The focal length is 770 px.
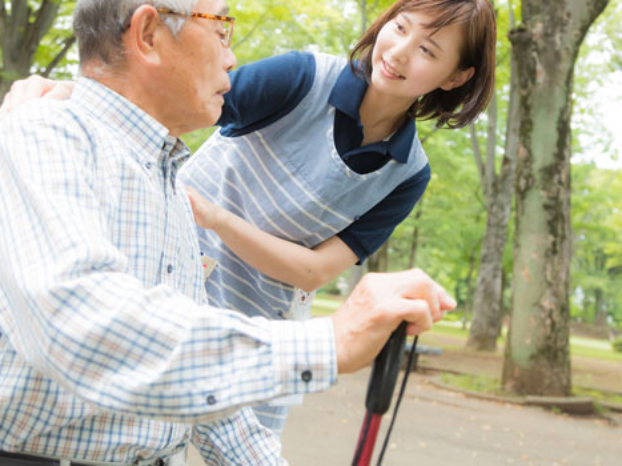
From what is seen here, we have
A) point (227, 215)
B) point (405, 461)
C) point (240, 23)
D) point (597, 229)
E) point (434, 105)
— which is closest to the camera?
point (227, 215)

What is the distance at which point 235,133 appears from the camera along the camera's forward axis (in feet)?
9.22

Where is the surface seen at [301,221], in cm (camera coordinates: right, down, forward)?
(-3, -4, 277)

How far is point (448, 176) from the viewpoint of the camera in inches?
1102

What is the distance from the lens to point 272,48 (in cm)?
2411

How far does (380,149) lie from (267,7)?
640 inches

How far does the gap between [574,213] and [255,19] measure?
17.2 metres

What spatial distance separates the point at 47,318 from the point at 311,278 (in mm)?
1543

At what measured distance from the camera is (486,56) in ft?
9.03

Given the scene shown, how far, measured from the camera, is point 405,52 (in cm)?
264

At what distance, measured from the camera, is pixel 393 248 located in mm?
41968

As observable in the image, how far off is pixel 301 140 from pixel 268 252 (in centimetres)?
47

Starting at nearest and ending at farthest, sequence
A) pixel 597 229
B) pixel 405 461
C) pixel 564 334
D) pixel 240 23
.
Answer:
1. pixel 405 461
2. pixel 564 334
3. pixel 240 23
4. pixel 597 229

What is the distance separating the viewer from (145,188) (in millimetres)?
1650

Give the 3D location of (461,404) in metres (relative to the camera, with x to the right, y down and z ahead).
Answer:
(2.11, 2.40, 10.68)

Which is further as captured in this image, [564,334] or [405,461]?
[564,334]

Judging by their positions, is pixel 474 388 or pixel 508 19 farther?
pixel 508 19

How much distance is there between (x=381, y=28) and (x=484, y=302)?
60.3 ft

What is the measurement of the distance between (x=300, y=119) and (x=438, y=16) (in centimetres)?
60

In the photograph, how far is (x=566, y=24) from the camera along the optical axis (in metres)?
10.7

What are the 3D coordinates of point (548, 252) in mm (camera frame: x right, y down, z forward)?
(3396, 277, 10826)

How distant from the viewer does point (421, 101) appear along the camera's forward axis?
116 inches
